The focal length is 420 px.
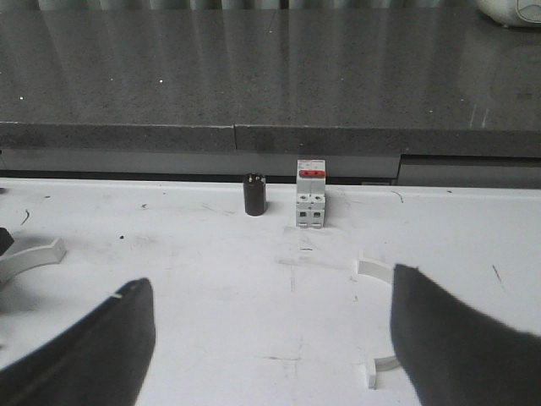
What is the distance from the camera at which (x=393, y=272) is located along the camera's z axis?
454 mm

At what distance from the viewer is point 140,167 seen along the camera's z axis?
619mm

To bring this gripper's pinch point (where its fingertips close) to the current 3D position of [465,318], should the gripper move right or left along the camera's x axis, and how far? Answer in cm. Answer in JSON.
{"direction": "right", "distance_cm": 3.8}

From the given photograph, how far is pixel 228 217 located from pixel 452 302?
1.533 feet

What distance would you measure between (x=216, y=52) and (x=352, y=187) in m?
0.387

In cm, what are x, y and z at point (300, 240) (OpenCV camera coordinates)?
(4.0, 5.8, 51.3)

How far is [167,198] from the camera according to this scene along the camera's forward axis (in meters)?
0.589

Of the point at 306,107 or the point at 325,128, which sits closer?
the point at 325,128

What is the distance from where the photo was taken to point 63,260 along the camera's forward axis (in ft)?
1.635

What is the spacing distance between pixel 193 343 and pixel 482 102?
1.606ft

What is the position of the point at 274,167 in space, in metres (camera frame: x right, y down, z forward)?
(0.009, -0.037, 0.603)

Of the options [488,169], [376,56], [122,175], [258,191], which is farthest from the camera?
[376,56]

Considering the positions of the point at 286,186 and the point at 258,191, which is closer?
the point at 258,191

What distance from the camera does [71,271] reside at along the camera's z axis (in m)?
0.484

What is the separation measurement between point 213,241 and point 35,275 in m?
0.203

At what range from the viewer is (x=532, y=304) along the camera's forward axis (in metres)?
0.428

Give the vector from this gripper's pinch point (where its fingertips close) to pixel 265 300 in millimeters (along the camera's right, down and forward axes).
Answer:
(-6, 82, 325)

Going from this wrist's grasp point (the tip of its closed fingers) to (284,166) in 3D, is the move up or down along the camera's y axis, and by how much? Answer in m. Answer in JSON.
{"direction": "up", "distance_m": 0.071}

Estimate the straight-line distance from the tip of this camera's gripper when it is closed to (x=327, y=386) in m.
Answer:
0.289

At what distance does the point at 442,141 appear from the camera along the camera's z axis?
0.537 m

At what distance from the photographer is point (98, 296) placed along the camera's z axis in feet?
1.488

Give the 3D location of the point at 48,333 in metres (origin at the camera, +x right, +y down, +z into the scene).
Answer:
(-0.218, 0.139, 0.417)

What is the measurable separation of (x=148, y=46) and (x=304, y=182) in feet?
1.653

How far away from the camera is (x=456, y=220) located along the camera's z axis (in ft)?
1.752

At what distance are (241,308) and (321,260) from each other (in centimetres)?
11.2

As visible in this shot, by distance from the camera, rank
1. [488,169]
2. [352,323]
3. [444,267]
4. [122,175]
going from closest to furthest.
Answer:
1. [352,323]
2. [444,267]
3. [488,169]
4. [122,175]

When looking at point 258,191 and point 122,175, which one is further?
point 122,175
